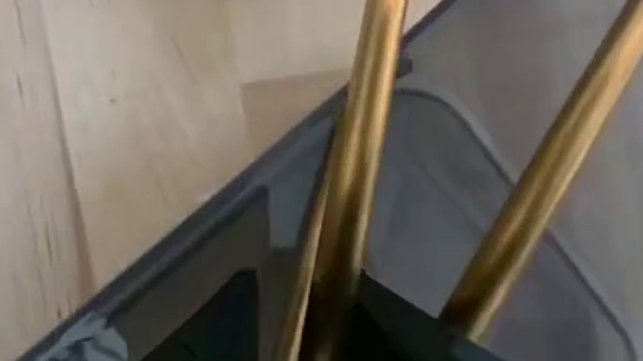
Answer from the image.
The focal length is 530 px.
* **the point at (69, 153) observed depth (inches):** 4.9
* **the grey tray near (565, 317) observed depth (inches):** 6.5
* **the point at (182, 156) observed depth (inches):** 5.2
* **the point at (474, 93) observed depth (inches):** 6.2
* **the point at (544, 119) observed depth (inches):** 6.5
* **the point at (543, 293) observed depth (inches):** 6.4
